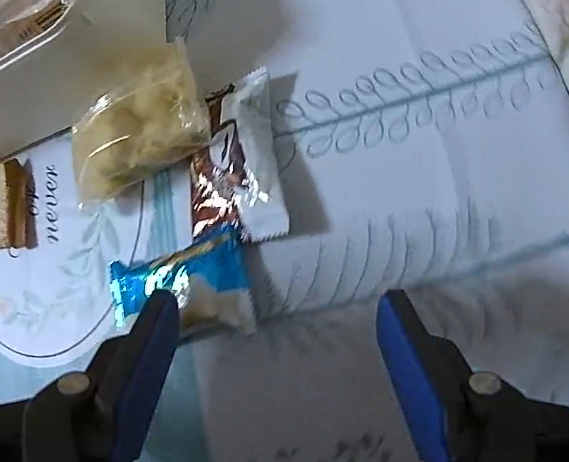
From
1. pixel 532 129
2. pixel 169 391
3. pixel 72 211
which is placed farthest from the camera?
pixel 72 211

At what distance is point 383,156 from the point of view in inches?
7.42

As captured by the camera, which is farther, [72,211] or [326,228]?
[72,211]

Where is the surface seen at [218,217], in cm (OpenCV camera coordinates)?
(-3.0, -0.6, 19.7)

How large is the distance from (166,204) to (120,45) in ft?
0.27

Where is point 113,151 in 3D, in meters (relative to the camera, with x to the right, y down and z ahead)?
(-0.081, -0.036, 0.193)

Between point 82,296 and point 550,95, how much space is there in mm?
264

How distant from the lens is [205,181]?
20.0 centimetres

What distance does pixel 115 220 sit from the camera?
0.23m

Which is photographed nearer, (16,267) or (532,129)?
(532,129)

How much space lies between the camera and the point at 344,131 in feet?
0.64

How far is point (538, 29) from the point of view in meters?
0.17

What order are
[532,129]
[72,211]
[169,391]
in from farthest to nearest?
[72,211]
[169,391]
[532,129]

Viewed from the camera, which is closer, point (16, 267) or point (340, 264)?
point (340, 264)

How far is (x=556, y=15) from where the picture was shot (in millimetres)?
140

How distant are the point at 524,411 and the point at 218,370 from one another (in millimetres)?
155

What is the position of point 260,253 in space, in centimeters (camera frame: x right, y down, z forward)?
(-1.1, 1.0, 19.9)

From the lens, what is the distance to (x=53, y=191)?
0.24m

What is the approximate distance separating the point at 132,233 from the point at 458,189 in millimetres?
163

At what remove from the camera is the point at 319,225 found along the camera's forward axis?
0.633ft

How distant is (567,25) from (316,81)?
0.12 m

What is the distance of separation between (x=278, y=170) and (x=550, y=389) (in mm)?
160

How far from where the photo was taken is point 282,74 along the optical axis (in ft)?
0.69
